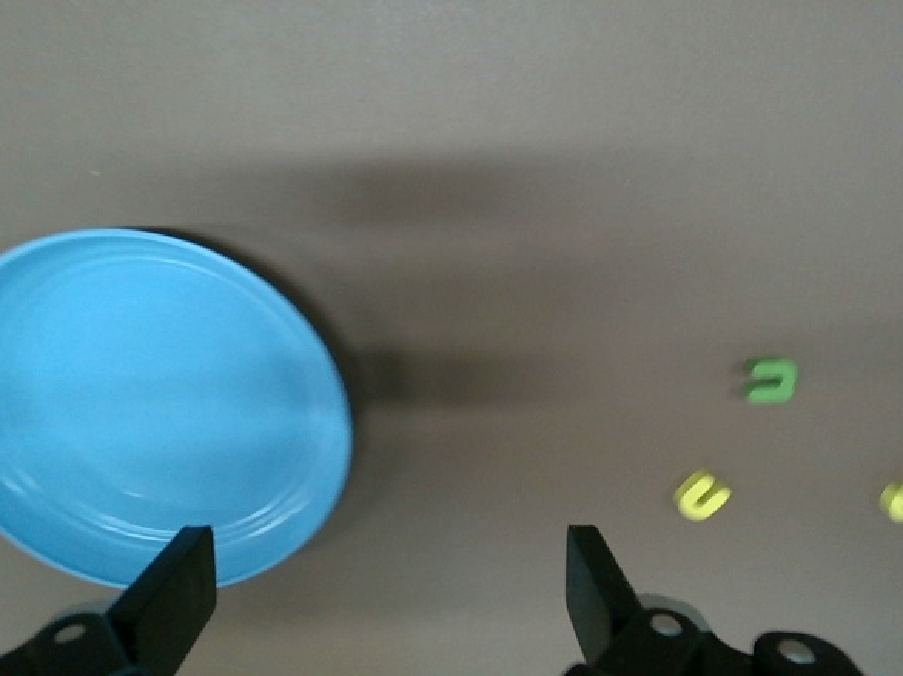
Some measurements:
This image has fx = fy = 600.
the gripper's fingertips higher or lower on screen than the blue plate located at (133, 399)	lower
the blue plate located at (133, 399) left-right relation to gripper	left
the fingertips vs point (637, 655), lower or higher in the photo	higher
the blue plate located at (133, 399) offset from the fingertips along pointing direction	13.9 cm
